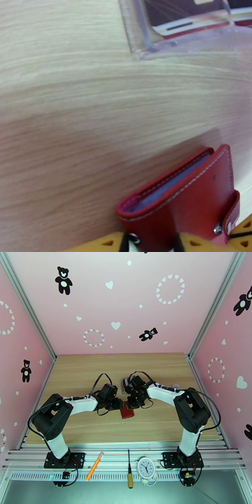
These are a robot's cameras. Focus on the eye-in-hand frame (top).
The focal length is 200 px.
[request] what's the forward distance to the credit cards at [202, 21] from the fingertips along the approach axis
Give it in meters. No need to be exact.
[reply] 0.03 meters
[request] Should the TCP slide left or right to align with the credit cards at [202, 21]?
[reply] Right
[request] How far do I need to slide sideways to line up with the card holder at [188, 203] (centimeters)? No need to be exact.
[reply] Right: 2 centimeters
